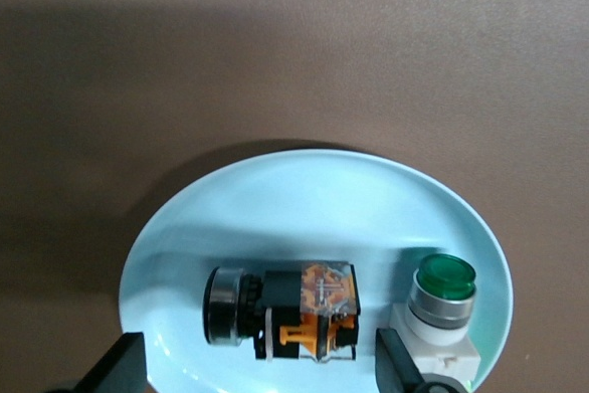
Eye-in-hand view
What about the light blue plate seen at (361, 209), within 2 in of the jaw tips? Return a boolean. false
